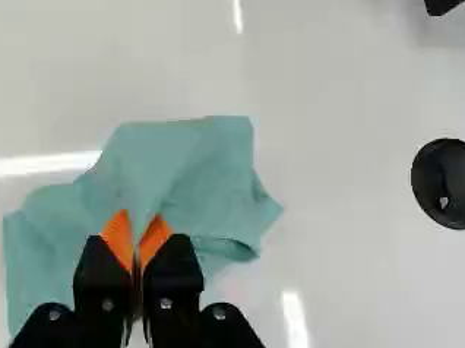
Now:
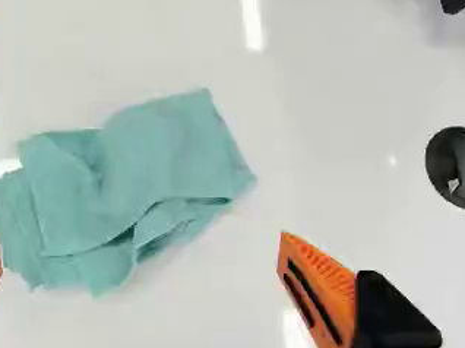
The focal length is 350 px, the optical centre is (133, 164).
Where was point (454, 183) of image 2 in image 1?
[443, 201]
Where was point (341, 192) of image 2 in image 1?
[320, 219]
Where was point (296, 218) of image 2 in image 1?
[271, 252]
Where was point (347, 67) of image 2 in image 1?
[324, 79]
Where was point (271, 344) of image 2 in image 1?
out of view
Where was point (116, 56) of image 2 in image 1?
[68, 81]
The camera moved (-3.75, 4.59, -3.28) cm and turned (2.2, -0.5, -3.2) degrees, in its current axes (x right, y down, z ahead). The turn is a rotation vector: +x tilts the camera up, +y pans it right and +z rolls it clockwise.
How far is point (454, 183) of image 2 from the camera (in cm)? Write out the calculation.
In image 1: (443, 201)
Lens distortion: small
With the camera's turn undone = (443, 201) rotated by (-2.2, 0.5, 3.2) degrees = (447, 233)
Parallax in y = 233 - 183 = 50 px
Pixels from centre = 233 - 164 = 69 px
Depth = (focal length · move down - pixels from centre · move ahead) / parallax = (350 · 4.59 - 69 · (-3.28)) / 50 = (1606.5 - (-226.32)) / 50 = 1832.82 / 50 = 36.7 cm
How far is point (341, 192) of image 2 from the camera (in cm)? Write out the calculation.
In image 1: (320, 219)
Lens distortion: small
With the camera's turn undone = (320, 219) rotated by (-2.2, 0.5, 3.2) degrees = (322, 244)
Parallax in y = 244 - 192 = 52 px
Pixels from centre = 244 - 164 = 80 px
Depth = (focal length · move down - pixels from centre · move ahead) / parallax = (350 · 4.59 - 80 · (-3.28)) / 52 = (1606.5 - (-262.4)) / 52 = 1868.9 / 52 = 35.9 cm
